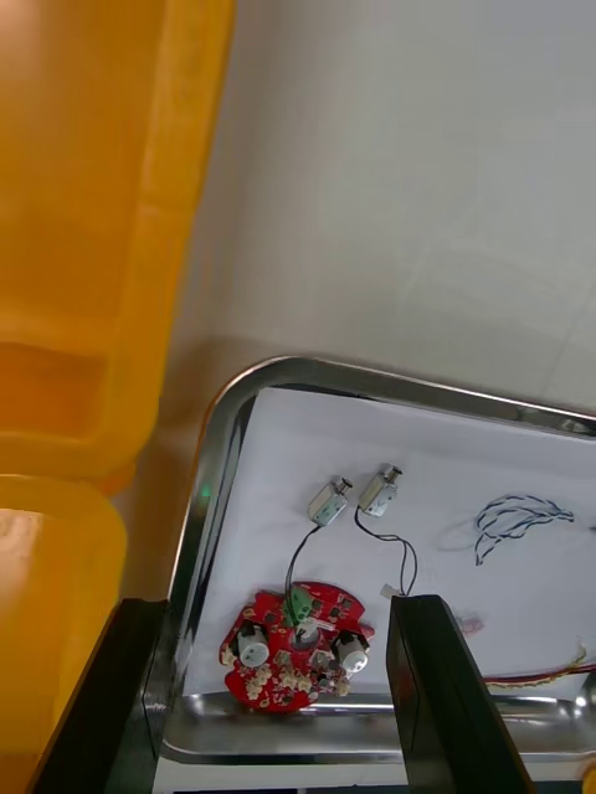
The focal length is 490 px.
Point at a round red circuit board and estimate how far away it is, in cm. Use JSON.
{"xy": [291, 674], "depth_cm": 29.2}
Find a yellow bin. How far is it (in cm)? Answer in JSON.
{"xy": [104, 139], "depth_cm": 18.4}
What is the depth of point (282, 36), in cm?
18.2
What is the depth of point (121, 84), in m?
0.178
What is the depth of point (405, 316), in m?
0.232
